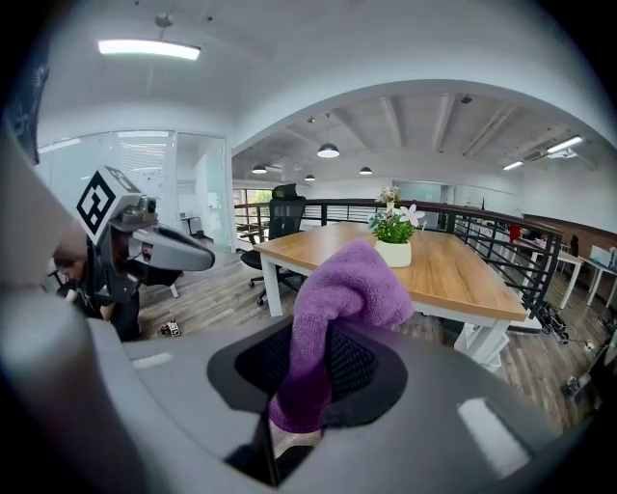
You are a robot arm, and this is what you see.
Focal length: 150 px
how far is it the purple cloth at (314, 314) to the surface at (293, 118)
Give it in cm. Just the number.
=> 231.4
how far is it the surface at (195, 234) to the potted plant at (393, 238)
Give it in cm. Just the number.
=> 574.8
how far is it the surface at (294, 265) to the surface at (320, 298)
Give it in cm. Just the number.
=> 45.7
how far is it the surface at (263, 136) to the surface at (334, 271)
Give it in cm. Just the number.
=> 284.2
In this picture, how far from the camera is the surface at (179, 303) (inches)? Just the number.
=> 48.1
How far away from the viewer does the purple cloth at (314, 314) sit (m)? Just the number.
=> 0.088
